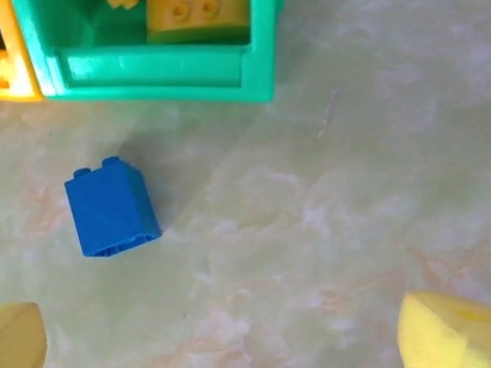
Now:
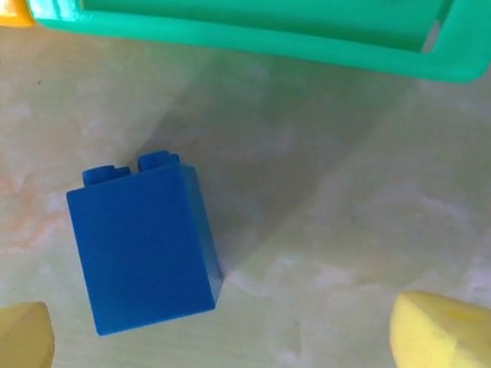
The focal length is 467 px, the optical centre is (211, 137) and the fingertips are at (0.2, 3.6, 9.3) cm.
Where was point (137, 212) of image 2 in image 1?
[102, 188]
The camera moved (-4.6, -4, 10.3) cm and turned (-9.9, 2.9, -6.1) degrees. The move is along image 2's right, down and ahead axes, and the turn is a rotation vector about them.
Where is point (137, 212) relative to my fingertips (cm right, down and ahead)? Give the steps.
In image 1: (102, 188)
Lens distortion: small
Without the rotation = (102, 188) rotated by (9.9, -2.9, 6.1) degrees = (76, 94)
Shift in y = 94 − 212 = -118 px
Pixels from centre = 94 − 137 = -43 px
Depth = (focal length × move down − pixels from centre × move ahead) / shift = (467 × (-4) − (-43) × 10.3) / (-118) = (-1868 − (-442.9)) / (-118) = -1425.1 / (-118) = 12.1 cm
Right of the camera = (x − centre x) × depth / focal length = (137 − 211) × 12.1 / 467 = -1.9 cm
Down from the camera = (y − centre y) × depth / focal length = (212 − 137) × 12.1 / 467 = 1.9 cm
From the fingertips = (right, down, depth) − fingertips = (-1.9, 1.9, 12.1) − (0.2, 3.6, 9.3) = (-2.1, -1.7, 2.8) cm
Would closing now pinch that exact spot? no
